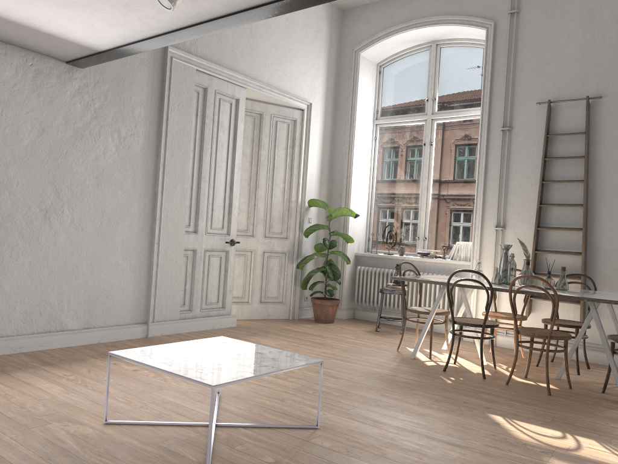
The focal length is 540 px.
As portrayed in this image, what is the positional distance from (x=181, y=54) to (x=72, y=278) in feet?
8.23

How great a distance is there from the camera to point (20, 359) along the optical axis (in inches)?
165

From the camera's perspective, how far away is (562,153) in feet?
19.2

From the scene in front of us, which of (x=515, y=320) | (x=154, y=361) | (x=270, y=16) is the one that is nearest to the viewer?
(x=154, y=361)

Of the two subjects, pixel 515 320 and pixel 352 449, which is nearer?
pixel 352 449

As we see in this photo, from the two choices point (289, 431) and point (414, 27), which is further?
point (414, 27)

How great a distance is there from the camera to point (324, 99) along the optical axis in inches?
296

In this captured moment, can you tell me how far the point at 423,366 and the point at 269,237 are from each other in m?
2.90

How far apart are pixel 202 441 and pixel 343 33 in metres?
6.44

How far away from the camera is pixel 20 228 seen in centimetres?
437

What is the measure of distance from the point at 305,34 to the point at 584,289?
4.63 metres

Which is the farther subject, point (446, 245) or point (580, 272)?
point (446, 245)

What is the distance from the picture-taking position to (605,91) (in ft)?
18.4

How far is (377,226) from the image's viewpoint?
25.7 feet

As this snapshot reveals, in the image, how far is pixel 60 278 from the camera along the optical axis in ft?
15.3

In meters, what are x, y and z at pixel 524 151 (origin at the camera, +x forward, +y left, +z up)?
(6.10, -2.45, 0.97)

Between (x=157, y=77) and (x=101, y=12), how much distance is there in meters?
1.88

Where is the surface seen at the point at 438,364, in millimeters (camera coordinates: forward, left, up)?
(5020, -1214, -1194)

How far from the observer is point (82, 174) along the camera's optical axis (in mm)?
4766

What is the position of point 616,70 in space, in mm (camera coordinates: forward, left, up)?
(5568, -3199, 1721)

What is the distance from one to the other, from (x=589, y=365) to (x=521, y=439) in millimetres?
2599

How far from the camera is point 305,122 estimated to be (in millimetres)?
7201

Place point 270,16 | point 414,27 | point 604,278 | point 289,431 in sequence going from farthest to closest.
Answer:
point 414,27, point 604,278, point 270,16, point 289,431
